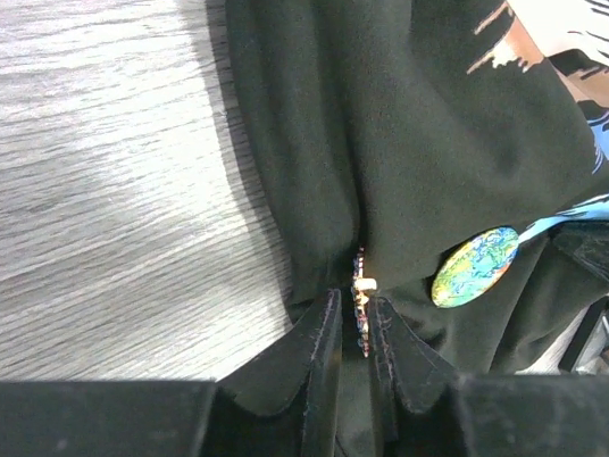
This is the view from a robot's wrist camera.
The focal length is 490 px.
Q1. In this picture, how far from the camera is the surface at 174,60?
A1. Around 143 mm.

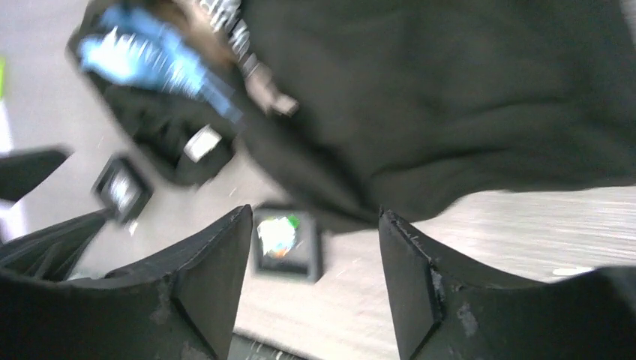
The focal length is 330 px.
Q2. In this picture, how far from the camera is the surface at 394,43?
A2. Around 223 mm.

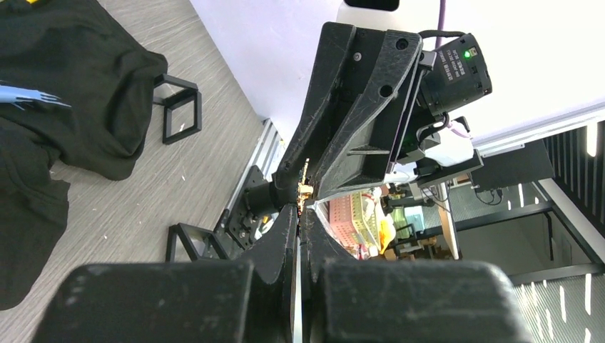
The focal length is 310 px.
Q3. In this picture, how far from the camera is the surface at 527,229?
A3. Around 4913 mm.

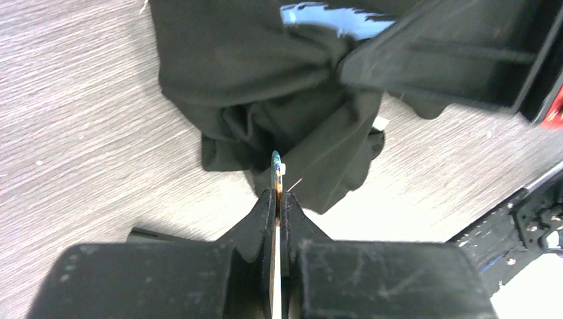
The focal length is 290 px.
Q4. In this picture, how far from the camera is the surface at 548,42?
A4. Around 107 mm.

